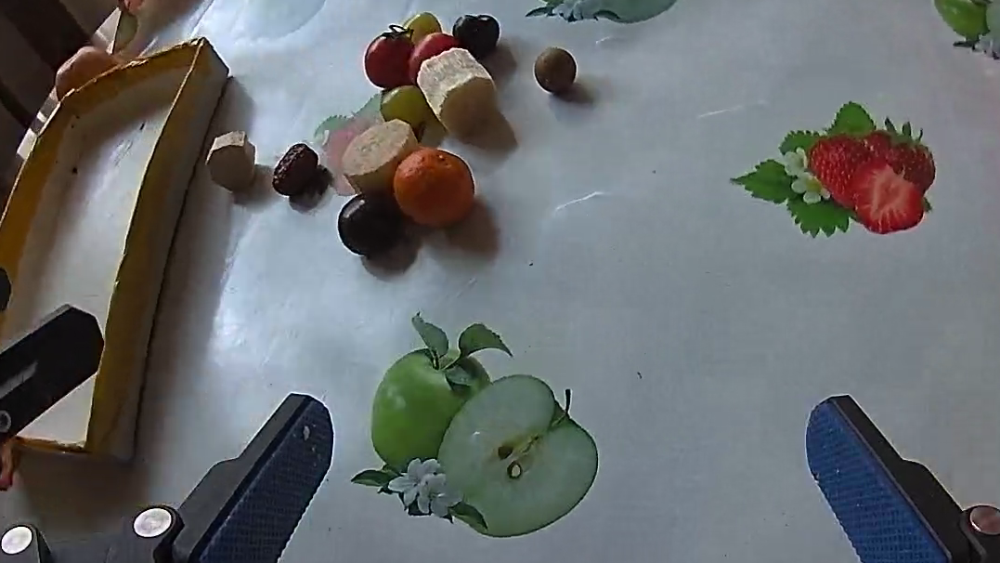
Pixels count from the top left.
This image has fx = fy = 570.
From the viewpoint of this photo, the apple located at column 512, row 452 is 0.194 metres away.
The real-world width of the orange located at column 430, row 184 is close to 0.036 metres.
Seen from the camera, the orange located at column 430, row 184 lies at a depth of 0.239 metres.
